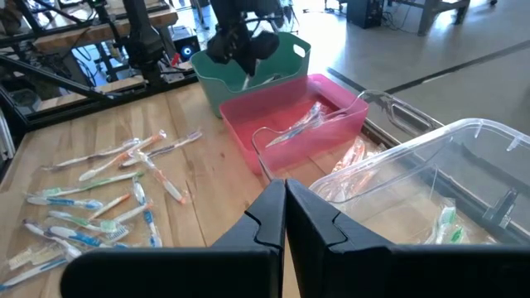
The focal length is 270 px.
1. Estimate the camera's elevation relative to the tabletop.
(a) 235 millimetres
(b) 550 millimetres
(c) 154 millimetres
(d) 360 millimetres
(d) 360 millimetres
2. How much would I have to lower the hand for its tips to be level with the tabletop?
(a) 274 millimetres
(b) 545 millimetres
(a) 274 millimetres
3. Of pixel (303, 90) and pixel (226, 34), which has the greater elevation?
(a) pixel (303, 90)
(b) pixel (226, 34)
(b) pixel (226, 34)
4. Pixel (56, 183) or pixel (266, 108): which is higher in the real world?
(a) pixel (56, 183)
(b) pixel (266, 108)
(b) pixel (266, 108)
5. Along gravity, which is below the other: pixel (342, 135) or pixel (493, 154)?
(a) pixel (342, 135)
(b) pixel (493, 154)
(a) pixel (342, 135)
